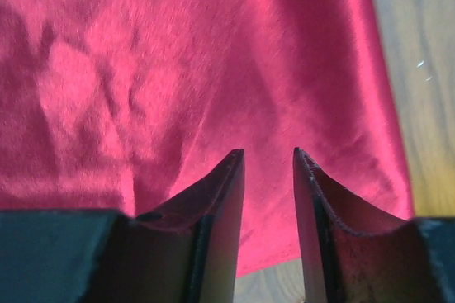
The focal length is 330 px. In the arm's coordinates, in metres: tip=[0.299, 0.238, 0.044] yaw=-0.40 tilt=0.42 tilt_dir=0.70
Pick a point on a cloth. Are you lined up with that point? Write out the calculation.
Cloth: pixel (171, 40)
Where the gripper would land: (257, 122)
Error right in the picture: about -0.039 m
Error up in the picture: about 0.048 m
Picture right, in the arm's axes = (cos(yaw), sin(yaw)) = (cos(-0.40), sin(-0.40)) = (0.921, -0.389)
Picture up, in the arm's axes = (-sin(yaw), cos(yaw)) = (0.389, 0.921)
Move = error right * picture right + error up * picture up = -0.039 * (0.921, -0.389) + 0.048 * (0.389, 0.921) = (-0.017, 0.059) m
Target = tip + move = (0.299, 0.238) + (-0.017, 0.059) = (0.282, 0.297) m
Length of the move = sqrt((-0.017)^2 + 0.059^2) = 0.061 m
Lined up (within 0.02 m)? 0.061 >= 0.02, so no
